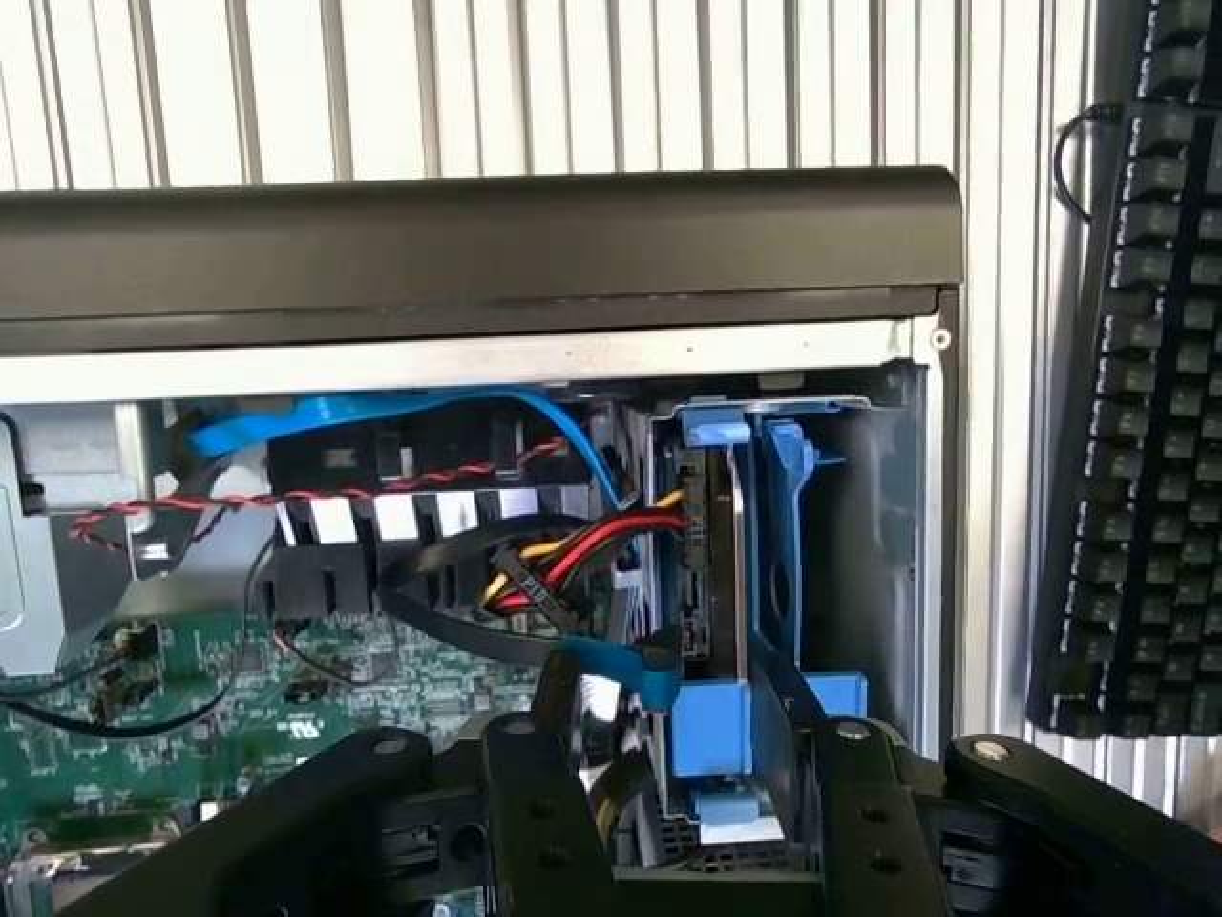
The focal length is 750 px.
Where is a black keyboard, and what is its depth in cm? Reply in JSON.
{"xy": [1127, 640], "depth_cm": 35.1}
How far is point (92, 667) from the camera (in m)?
0.302
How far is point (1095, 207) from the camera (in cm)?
34.8
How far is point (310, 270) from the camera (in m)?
0.170
